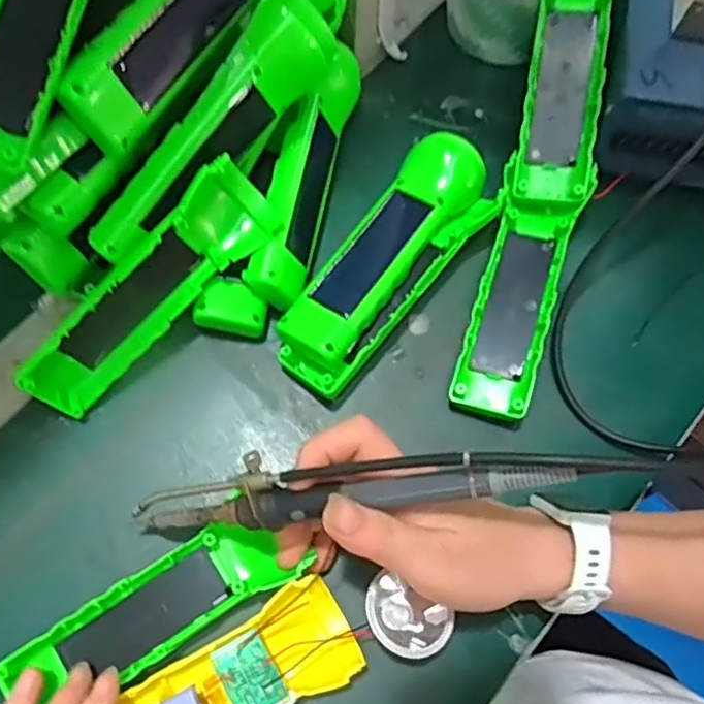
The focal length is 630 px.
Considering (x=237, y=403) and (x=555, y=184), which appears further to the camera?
(x=555, y=184)

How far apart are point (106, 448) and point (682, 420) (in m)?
0.33

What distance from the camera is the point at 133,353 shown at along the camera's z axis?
353 millimetres

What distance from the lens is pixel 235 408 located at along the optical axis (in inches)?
14.23

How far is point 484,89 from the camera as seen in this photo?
0.45 meters

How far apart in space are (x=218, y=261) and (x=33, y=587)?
200mm

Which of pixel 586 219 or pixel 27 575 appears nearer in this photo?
pixel 27 575

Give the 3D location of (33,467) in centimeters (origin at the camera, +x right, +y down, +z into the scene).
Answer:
(-18.0, 6.5, 34.3)

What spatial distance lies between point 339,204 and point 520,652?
28.4 centimetres

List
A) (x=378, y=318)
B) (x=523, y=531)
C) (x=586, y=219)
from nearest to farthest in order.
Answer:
(x=523, y=531) < (x=378, y=318) < (x=586, y=219)

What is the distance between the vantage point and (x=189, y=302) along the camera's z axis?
35.2cm

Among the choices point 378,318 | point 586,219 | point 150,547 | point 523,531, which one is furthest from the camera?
point 586,219

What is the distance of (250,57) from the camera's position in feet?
1.07

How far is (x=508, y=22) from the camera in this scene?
0.42m

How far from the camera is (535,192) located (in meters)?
0.40

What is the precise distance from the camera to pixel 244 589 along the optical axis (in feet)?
1.00

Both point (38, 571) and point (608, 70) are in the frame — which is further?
point (608, 70)

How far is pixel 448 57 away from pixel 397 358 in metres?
0.23

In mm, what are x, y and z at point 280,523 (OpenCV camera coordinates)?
(-33, 79, 283)

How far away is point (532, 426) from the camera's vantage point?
365mm

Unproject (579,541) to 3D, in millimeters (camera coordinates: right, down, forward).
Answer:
(104, 87, 289)

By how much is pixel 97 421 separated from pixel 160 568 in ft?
0.32

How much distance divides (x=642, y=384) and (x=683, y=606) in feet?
0.42
